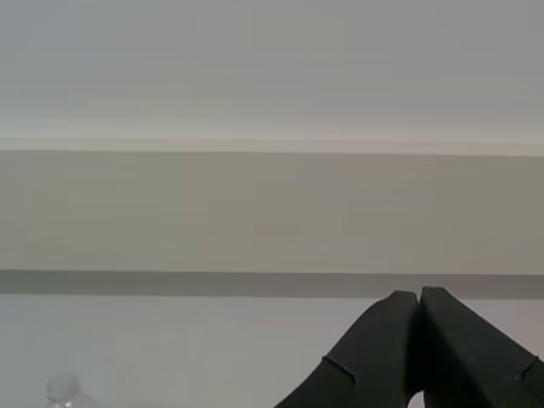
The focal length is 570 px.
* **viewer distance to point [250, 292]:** 0.537 m
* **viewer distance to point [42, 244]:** 0.535 m
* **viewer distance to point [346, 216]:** 0.485 m
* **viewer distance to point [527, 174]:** 0.448 m
